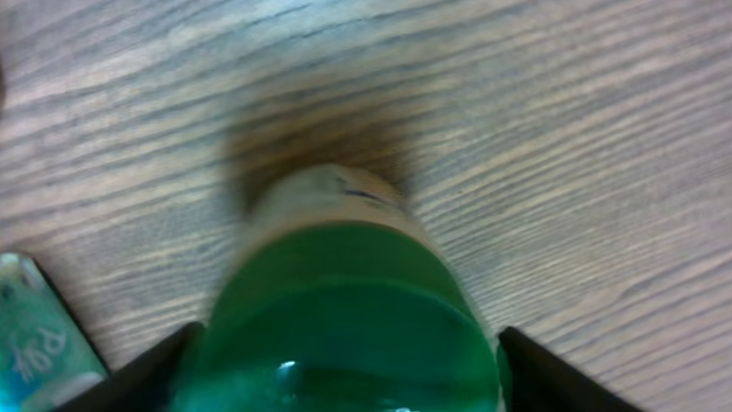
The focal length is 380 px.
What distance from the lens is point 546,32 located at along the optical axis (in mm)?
136

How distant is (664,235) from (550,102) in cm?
8.7

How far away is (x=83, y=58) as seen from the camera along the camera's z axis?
0.400 ft

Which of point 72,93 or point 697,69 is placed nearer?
point 72,93

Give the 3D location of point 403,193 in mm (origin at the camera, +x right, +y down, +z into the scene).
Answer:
(15, -5, 151)

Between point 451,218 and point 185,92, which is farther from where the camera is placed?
point 451,218

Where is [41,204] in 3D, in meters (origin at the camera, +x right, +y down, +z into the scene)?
(-0.119, 0.000, 0.136)

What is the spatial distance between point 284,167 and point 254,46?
43mm

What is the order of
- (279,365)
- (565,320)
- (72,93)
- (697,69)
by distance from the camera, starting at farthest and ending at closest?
(565,320)
(697,69)
(72,93)
(279,365)

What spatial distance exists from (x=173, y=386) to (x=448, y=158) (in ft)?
0.379

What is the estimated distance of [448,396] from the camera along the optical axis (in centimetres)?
7.0

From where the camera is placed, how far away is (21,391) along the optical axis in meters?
0.118

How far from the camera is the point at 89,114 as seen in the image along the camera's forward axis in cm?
12.8

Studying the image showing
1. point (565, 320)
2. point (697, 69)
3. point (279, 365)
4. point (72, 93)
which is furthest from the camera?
point (565, 320)

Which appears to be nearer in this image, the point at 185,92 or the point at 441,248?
the point at 185,92

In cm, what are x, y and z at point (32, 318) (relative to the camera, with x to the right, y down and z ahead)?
(-11.9, 4.0, 13.2)

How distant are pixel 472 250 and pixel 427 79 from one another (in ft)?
0.240

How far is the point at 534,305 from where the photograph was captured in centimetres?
17.6

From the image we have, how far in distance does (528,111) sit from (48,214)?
0.184 m

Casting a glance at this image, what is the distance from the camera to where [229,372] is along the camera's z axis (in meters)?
0.067

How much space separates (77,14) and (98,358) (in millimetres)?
135

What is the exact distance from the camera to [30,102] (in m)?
0.124

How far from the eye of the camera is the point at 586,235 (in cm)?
16.7
